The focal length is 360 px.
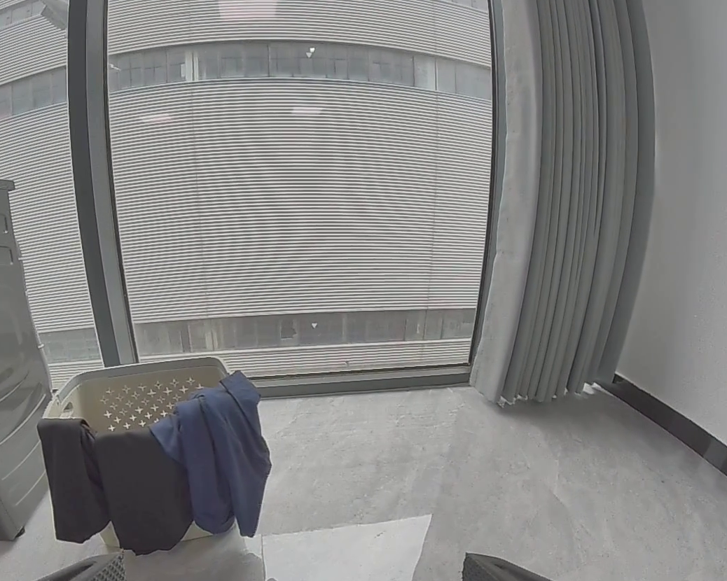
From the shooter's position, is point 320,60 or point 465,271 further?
point 465,271

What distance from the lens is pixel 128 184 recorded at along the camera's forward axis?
1098 mm

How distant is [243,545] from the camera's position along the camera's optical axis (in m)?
0.624

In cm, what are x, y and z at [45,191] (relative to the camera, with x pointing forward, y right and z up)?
(96.5, -105.0, 40.7)

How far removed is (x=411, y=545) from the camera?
0.680 metres

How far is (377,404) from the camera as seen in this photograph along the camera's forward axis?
1318 millimetres

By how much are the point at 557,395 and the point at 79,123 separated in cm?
194.3

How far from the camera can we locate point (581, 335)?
1.405 meters

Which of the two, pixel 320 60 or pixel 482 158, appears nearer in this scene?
pixel 320 60

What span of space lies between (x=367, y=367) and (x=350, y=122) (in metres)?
0.938

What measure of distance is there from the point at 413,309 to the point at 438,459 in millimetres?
649

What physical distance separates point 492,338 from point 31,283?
67.77 inches

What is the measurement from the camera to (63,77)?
91.3cm

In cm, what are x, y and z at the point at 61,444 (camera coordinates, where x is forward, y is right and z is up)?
(43.8, -50.1, -23.9)

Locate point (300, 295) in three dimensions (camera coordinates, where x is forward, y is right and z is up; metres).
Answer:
(1.356, -0.233, -0.014)

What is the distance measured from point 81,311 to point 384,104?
52.32 inches

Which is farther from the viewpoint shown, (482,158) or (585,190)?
(482,158)

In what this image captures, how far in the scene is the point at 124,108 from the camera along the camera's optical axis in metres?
1.044

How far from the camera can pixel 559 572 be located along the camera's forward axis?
61.6 centimetres

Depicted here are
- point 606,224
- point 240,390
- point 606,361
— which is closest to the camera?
point 240,390

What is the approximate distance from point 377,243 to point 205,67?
34.26 inches

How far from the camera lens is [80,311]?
1074 mm

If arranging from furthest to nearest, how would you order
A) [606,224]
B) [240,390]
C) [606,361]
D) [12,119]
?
[606,361], [606,224], [12,119], [240,390]
